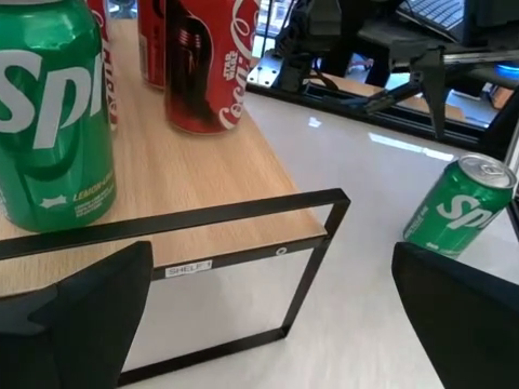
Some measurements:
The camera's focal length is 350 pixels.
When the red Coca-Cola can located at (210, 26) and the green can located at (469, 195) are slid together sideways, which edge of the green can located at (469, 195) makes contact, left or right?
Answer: left
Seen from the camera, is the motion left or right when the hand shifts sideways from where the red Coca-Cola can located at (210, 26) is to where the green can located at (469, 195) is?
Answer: right
